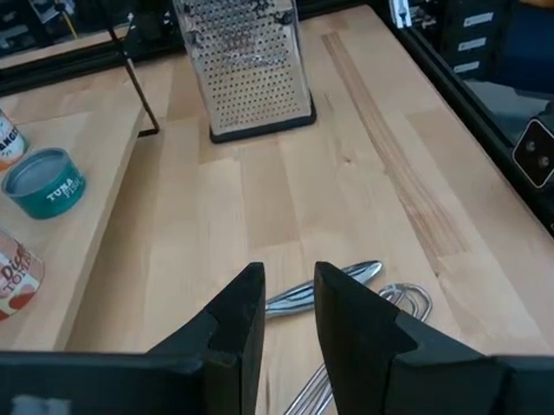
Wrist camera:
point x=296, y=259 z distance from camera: 0.318 m
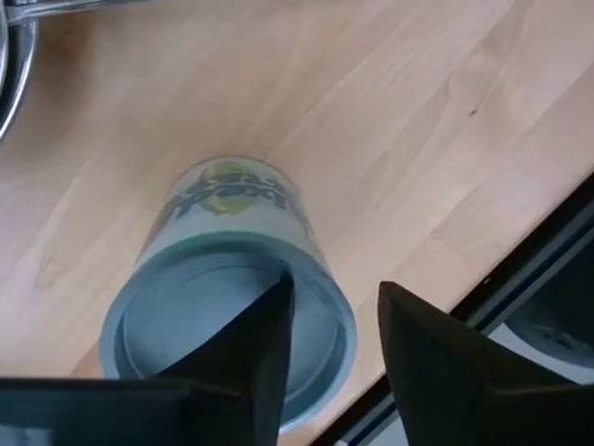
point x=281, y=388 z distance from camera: 0.085 m
